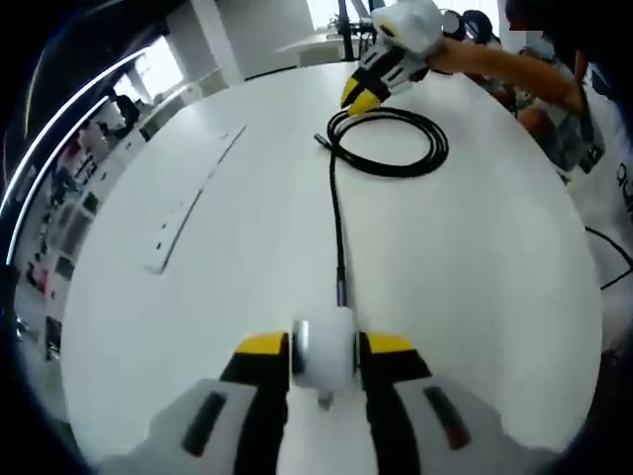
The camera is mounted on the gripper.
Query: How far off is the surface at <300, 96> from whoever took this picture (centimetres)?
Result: 37.3 centimetres
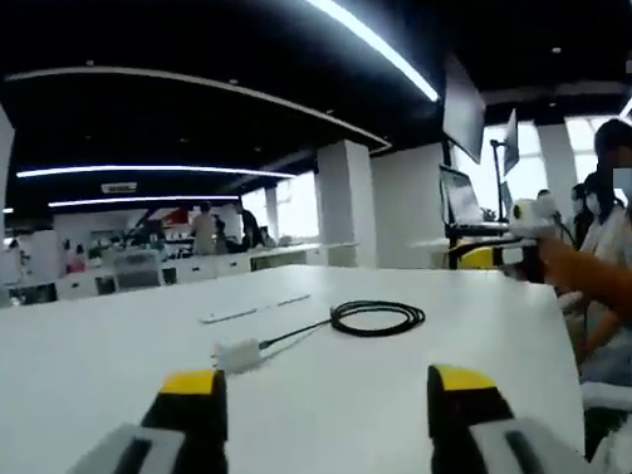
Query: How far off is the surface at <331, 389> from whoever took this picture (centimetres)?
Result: 23.6 centimetres
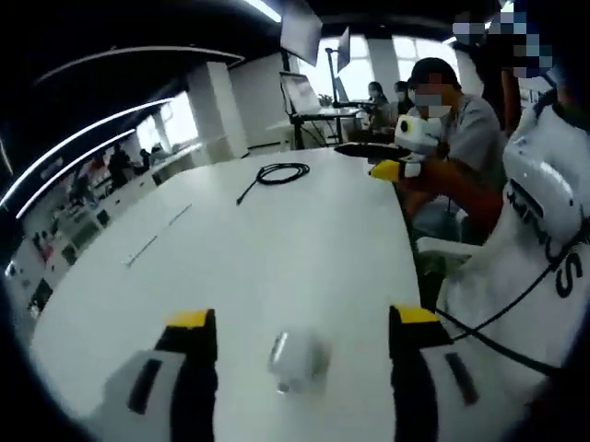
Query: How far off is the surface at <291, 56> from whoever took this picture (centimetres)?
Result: 363.0 centimetres
